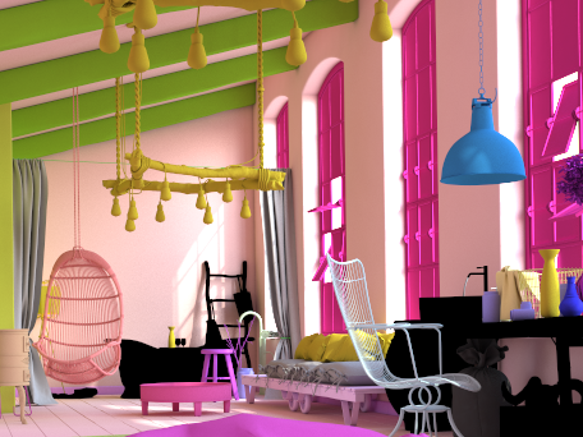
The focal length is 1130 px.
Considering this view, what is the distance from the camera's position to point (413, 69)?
1065 centimetres

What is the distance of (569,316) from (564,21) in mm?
2684

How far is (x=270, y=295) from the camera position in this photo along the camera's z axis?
13.3 metres

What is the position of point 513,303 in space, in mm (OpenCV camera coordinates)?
(1379, 536, 7177)

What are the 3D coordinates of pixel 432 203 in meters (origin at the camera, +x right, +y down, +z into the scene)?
(1.23, -0.12, 10.12)

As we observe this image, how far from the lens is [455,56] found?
9.23 metres

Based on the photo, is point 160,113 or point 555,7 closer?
point 555,7

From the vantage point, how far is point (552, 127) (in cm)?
814

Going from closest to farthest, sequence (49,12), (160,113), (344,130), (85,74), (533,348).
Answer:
(533,348), (49,12), (85,74), (344,130), (160,113)

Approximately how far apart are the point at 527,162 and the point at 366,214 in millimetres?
2862

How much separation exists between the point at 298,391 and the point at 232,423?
23.9 ft

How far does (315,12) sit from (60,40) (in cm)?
267

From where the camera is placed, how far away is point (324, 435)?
3.36 metres

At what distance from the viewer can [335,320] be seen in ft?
41.5

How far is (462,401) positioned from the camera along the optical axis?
7606mm

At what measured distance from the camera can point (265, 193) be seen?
13516 millimetres

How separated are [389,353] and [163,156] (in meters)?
7.15

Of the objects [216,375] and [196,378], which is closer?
[216,375]

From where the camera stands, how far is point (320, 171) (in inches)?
521

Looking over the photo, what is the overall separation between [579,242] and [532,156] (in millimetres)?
923

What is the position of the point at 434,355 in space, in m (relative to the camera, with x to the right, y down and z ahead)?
(1.05, 1.01, 8.37)

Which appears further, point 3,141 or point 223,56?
point 223,56

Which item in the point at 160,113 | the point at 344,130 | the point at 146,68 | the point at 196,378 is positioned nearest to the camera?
the point at 146,68
